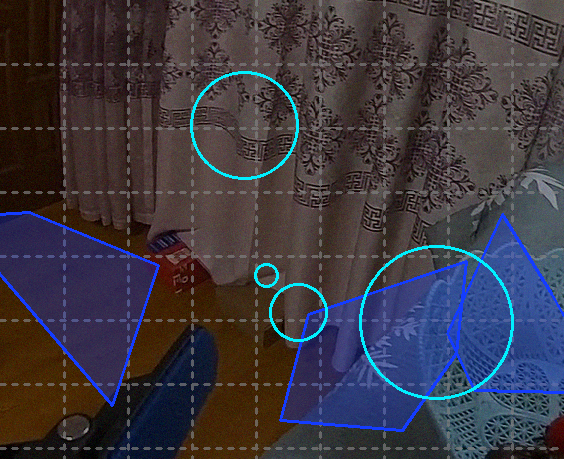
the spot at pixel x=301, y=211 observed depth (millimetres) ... 932
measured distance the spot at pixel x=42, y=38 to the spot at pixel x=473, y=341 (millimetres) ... 1605
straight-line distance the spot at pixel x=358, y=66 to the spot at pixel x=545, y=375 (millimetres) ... 633
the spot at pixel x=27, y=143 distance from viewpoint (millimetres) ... 1482
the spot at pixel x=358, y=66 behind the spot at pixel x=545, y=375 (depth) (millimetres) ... 502
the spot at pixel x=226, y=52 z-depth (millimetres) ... 1058
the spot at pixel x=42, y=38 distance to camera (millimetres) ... 1344
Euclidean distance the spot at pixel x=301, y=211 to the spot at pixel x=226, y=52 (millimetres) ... 443
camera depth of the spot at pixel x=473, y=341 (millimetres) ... 264
